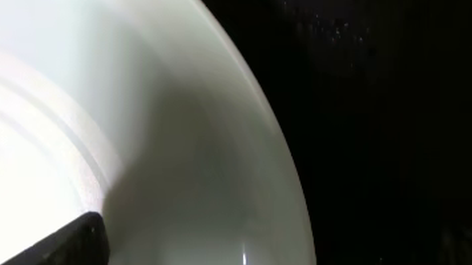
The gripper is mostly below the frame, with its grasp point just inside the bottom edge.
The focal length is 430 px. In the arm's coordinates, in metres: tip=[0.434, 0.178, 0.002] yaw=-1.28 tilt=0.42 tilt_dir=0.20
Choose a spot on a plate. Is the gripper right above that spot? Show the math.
Plate: pixel (55, 99)
Going straight down, the gripper lands at: (265, 252)
Gap right in the image ≈ -0.048 m
Gap up in the image ≈ 0.034 m
Image right, in the arm's axes = (cos(yaw), sin(yaw)) = (cos(-1.28), sin(-1.28)) = (0.287, -0.958)
Image up, in the arm's axes = (-sin(yaw), cos(yaw)) = (0.958, 0.287)
Move = gap right × image right + gap up × image up = -0.048 × (0.287, -0.958) + 0.034 × (0.958, 0.287) = (0.019, 0.056) m
Goal = tip + move = (0.434, 0.178) + (0.019, 0.056) = (0.453, 0.234) m
Distance to move = √(0.019² + 0.056²) = 0.059 m
Lined up (within 0.02 m)? 0.059 ≥ 0.02, so no
